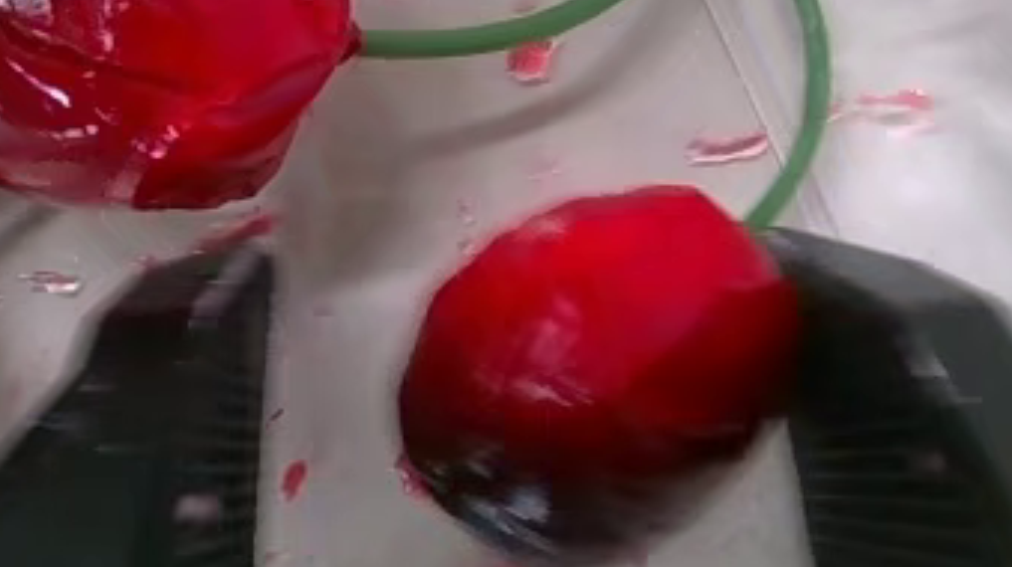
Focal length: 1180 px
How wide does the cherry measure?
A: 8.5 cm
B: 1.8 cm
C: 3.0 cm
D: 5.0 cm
C
